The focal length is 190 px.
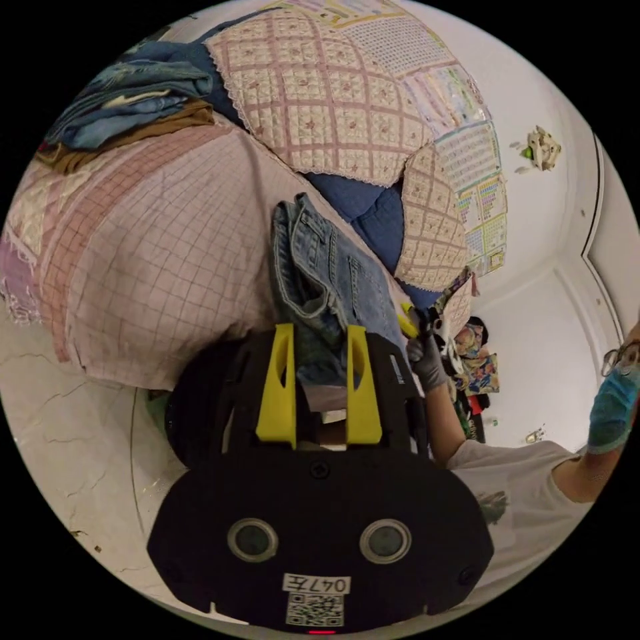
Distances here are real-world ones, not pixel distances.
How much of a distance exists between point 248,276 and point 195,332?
0.14 m

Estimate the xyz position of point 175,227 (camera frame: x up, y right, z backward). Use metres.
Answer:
(0.167, -0.249, -0.234)

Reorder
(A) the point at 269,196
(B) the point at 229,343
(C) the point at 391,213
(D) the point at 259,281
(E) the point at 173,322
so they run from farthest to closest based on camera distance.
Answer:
(C) the point at 391,213 > (A) the point at 269,196 > (D) the point at 259,281 > (B) the point at 229,343 > (E) the point at 173,322

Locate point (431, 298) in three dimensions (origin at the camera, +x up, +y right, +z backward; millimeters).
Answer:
(311, 1232, -1891)

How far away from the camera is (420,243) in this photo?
1.35 meters

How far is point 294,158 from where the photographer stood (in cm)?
70.9

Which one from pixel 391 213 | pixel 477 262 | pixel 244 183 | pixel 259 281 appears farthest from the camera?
pixel 477 262

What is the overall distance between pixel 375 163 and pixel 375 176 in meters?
0.09

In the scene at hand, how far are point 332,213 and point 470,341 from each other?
3.62 meters

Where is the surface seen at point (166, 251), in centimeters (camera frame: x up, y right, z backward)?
(11.7, -24.4, -22.0)

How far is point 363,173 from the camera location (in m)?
0.86

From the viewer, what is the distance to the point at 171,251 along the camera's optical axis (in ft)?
0.74

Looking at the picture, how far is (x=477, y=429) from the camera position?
2.66 m

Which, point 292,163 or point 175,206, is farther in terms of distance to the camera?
point 292,163

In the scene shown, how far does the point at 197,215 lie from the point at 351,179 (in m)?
0.95

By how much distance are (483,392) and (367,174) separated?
4.06 meters

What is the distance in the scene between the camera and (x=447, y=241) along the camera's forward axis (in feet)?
4.71

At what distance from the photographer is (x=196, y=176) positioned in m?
0.29

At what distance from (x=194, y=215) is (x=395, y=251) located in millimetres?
1407

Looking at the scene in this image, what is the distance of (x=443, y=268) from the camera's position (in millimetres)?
1649

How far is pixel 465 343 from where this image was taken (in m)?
3.02

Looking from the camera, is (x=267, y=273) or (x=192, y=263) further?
(x=267, y=273)

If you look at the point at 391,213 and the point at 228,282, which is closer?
the point at 228,282
